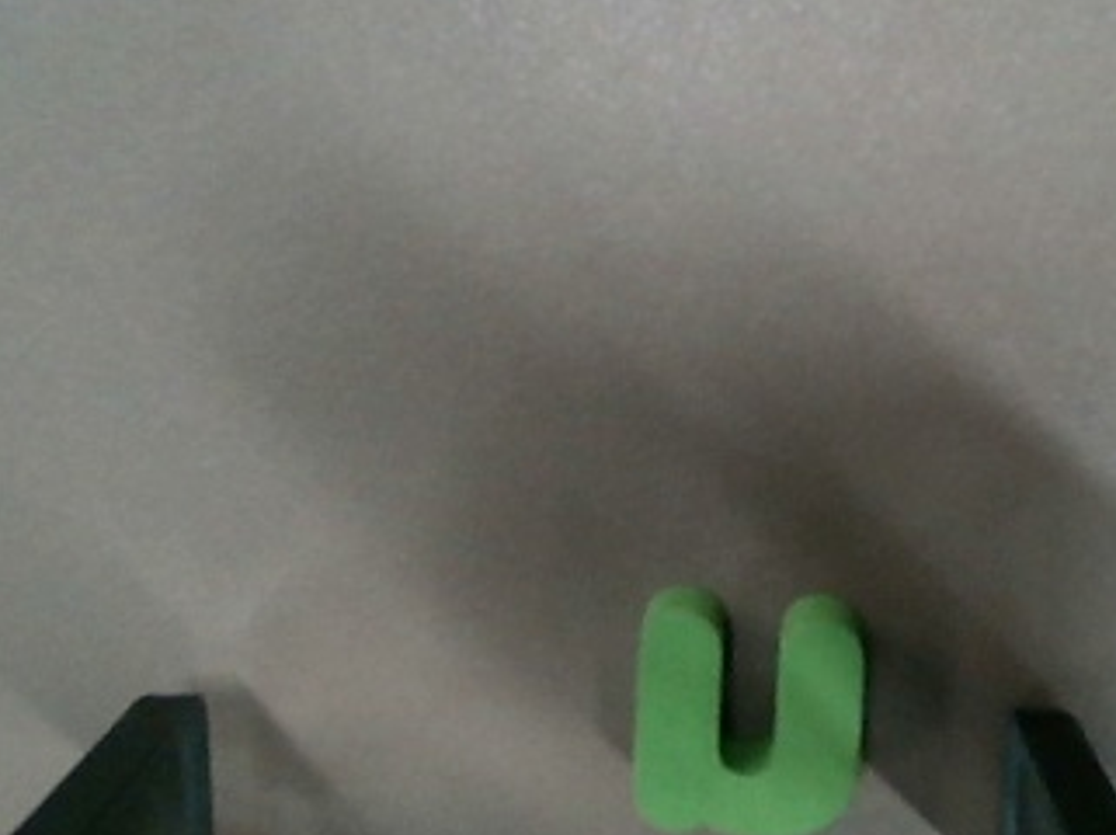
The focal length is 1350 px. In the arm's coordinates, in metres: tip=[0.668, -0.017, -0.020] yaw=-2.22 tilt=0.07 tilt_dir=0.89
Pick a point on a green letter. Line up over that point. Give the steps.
Green letter: at (752, 801)
Spot straight below the gripper: (607, 771)
Gap right in the image ≈ 0.018 m
Gap up in the image ≈ 0.008 m (as if seen from straight overhead; perspective puts the point's pixel below the landing spot)
Image right, in the arm's axes = (cos(yaw), sin(yaw)) = (cos(-2.22), sin(-2.22)) = (-0.605, -0.797)
Image up, in the arm's axes = (-sin(yaw), cos(yaw)) = (0.797, -0.605)
Move = gap right × image right + gap up × image up = 0.018 × (-0.605, -0.797) + 0.008 × (0.797, -0.605) = (-0.005, -0.019) m
New position = tip + move = (0.668, -0.017) + (-0.005, -0.019) = (0.663, -0.036) m
Length of the move = √((-0.005)² + (-0.019)²) = 0.01965 m
Lined up already (within 0.02 m)? 0.01965 < 0.02, so yes
